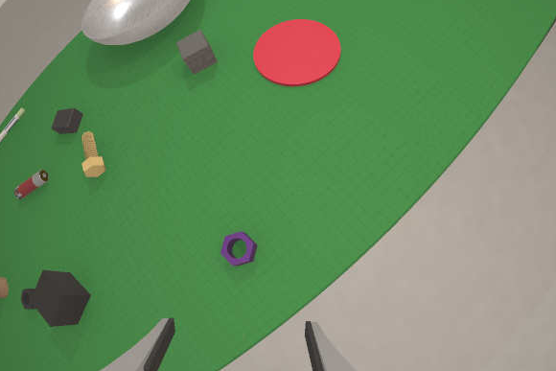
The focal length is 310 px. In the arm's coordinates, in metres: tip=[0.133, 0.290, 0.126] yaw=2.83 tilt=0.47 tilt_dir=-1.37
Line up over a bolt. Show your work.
Bolt: pixel (93, 161)
Spot straight below the gripper: (279, 306)
Error right in the image: about -0.201 m
Error up in the image: about 0.137 m
Image right, in the arm's axes = (cos(yaw), sin(yaw)) = (cos(2.83), sin(2.83)) = (-0.952, 0.307)
Image up, in the arm's axes = (-sin(yaw), cos(yaw)) = (-0.307, -0.952)
Move = error right * image right + error up * image up = -0.201 * (-0.952, 0.307) + 0.137 * (-0.307, -0.952) = (0.149, -0.192) m
Target = tip + move = (0.133, 0.290) + (0.149, -0.192) = (0.282, 0.098) m
Length of the move = sqrt(0.149^2 + (-0.192)^2) = 0.243 m
Lined up before moving (within 0.02 m)? 0.243 >= 0.02, so no
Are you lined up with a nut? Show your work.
Nut: pixel (230, 244)
Spot straight below the gripper: (279, 306)
Error right in the image: about -0.042 m
Error up in the image: about 0.052 m
Image right, in the arm's axes = (cos(yaw), sin(yaw)) = (cos(2.83), sin(2.83)) = (-0.952, 0.307)
Image up, in the arm's axes = (-sin(yaw), cos(yaw)) = (-0.307, -0.952)
Move = error right * image right + error up * image up = -0.042 * (-0.952, 0.307) + 0.052 * (-0.307, -0.952) = (0.024, -0.062) m
Target = tip + move = (0.133, 0.290) + (0.024, -0.062) = (0.157, 0.228) m
Length of the move = sqrt(0.024^2 + (-0.062)^2) = 0.066 m
Lined up (within 0.02 m)? 0.066 >= 0.02, so no
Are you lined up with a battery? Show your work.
Battery: pixel (32, 184)
Spot straight below the gripper: (279, 306)
Error right in the image: about -0.329 m
Error up in the image: about 0.121 m
Image right, in the arm's axes = (cos(yaw), sin(yaw)) = (cos(2.83), sin(2.83)) = (-0.952, 0.307)
Image up, in the arm's axes = (-sin(yaw), cos(yaw)) = (-0.307, -0.952)
Move = error right * image right + error up * image up = -0.329 * (-0.952, 0.307) + 0.121 * (-0.307, -0.952) = (0.276, -0.216) m
Target = tip + move = (0.133, 0.290) + (0.276, -0.216) = (0.409, 0.074) m
Length of the move = sqrt(0.276^2 + (-0.216)^2) = 0.350 m
Lined up (within 0.02 m)? 0.350 >= 0.02, so no
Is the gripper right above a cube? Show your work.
Cube: pixel (59, 298)
Spot straight below the gripper: (279, 306)
Error right in the image: about -0.209 m
Error up in the image: about -0.012 m (as if seen from straight overhead; perspective puts the point's pixel above the landing spot)
Image right, in the arm's axes = (cos(yaw), sin(yaw)) = (cos(2.83), sin(2.83)) = (-0.952, 0.307)
Image up, in the arm's axes = (-sin(yaw), cos(yaw)) = (-0.307, -0.952)
Move = error right * image right + error up * image up = -0.209 * (-0.952, 0.307) + (-0.012) * (-0.307, -0.952) = (0.203, -0.053) m
Target = tip + move = (0.133, 0.290) + (0.203, -0.053) = (0.336, 0.237) m
Length of the move = sqrt(0.203^2 + (-0.053)^2) = 0.210 m
Lined up (within 0.02 m)? 0.210 >= 0.02, so no
